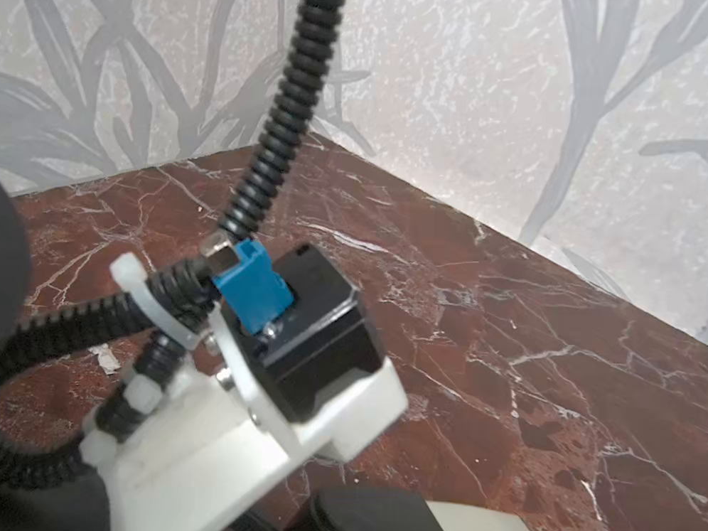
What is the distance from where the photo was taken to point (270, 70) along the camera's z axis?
0.734 m

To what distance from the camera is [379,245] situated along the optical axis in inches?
20.63

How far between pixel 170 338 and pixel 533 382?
0.362m

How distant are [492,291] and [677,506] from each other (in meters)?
0.224

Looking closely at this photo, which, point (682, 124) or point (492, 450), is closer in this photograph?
point (492, 450)

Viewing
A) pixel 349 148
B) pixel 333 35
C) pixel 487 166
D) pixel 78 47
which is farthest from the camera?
pixel 349 148

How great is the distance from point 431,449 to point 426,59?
0.503m

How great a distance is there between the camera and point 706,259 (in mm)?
543

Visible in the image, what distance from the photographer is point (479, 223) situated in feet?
2.060

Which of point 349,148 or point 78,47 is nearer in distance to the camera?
point 78,47

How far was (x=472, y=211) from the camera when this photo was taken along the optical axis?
67.9 cm

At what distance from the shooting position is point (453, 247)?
0.560 m

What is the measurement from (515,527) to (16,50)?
1.863ft

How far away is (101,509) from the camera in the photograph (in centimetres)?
11.7

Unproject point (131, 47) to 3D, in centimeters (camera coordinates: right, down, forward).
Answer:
(-25.8, -23.2, 55.1)

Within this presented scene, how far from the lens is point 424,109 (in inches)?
27.03

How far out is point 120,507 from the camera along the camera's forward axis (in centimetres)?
11.3

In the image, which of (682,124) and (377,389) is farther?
(682,124)

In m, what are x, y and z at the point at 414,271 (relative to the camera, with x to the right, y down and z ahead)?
(0.056, 0.008, 0.499)

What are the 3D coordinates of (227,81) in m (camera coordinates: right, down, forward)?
(-0.180, -0.235, 0.680)

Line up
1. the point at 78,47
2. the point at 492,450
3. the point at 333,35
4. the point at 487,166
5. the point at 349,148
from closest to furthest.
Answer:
the point at 333,35 < the point at 492,450 < the point at 78,47 < the point at 487,166 < the point at 349,148

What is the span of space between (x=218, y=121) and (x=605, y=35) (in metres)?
0.470

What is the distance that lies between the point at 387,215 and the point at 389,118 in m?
0.193
